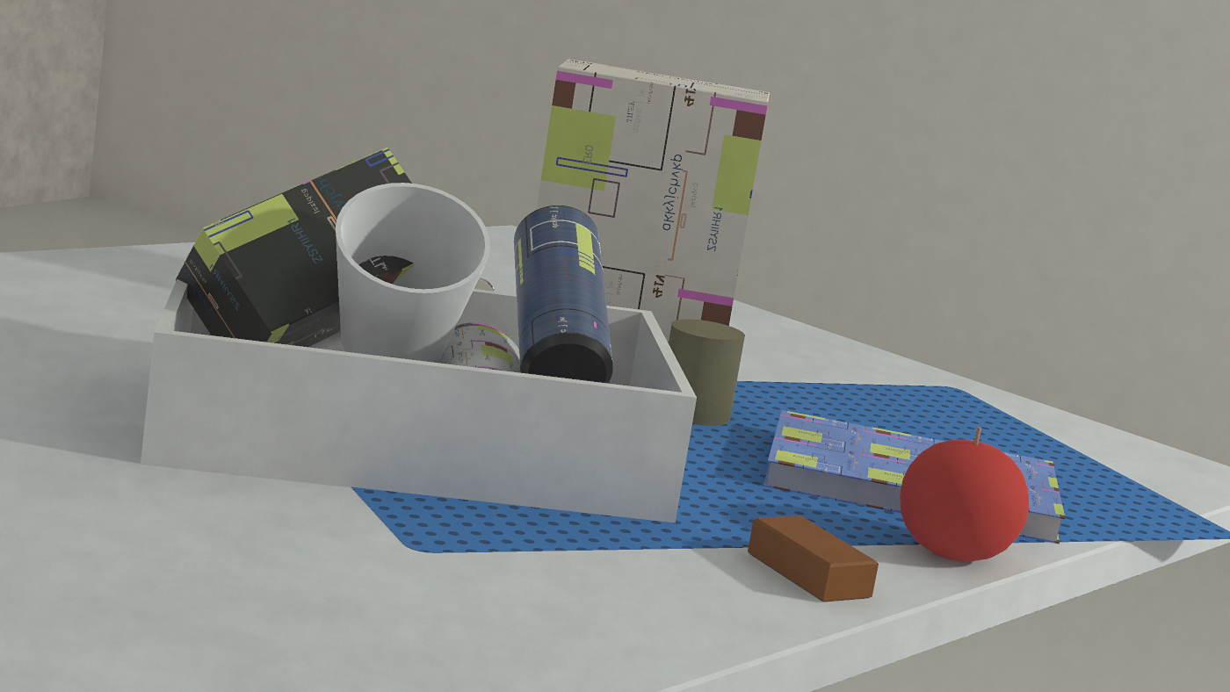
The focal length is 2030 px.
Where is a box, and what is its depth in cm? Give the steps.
Pixel: (657, 183)
Edge pixels: (540, 187), (746, 222)
Apparent span = √((746 − 540)² + (222 − 187)²) = 209 px
True span ≈ 14.5 cm
Distance = focal length × true span / apparent span = 2030 × 14.5 / 209 = 140.8 cm
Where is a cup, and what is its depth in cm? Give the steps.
Pixel: (436, 257)
Edge pixels: (398, 358), (419, 184)
Apparent span = √((419 − 398)² + (358 − 184)²) = 175 px
True span ≈ 10.2 cm
Distance = focal length × true span / apparent span = 2030 × 10.2 / 175 = 118.3 cm
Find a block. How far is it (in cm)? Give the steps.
Pixel: (813, 558)
Edge pixels: (753, 523), (872, 595)
Apparent span = √((872 − 753)² + (595 − 523)²) = 139 px
True span ≈ 7.8 cm
Distance = focal length × true span / apparent span = 2030 × 7.8 / 139 = 113.9 cm
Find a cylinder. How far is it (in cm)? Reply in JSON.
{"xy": [708, 365], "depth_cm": 135.0}
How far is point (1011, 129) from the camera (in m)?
4.415
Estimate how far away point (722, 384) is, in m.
1.357
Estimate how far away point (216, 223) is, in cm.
116.7
